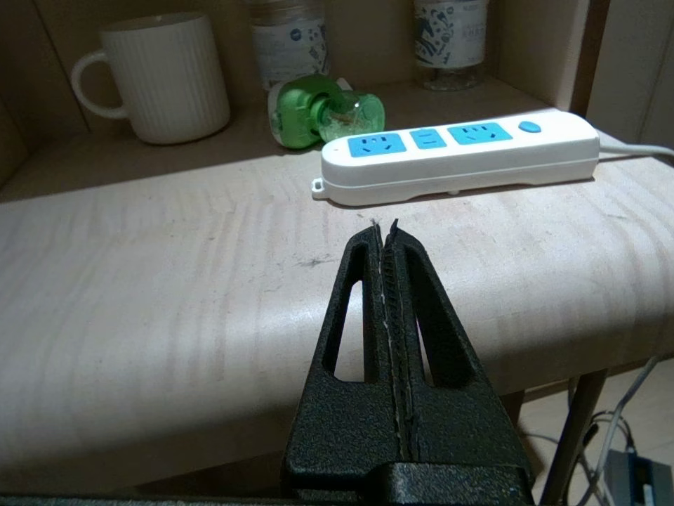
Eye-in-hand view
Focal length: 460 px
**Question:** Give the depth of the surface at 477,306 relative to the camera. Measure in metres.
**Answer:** About 0.216 metres from the camera.

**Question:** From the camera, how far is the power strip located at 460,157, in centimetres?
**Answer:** Around 26.7 centimetres.

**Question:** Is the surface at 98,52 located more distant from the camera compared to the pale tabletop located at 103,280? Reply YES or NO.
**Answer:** YES

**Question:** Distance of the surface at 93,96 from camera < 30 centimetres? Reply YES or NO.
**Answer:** NO

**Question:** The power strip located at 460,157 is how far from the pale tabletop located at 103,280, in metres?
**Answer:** 0.212 metres or so.

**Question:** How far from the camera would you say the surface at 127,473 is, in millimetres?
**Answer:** Maybe 211 millimetres.

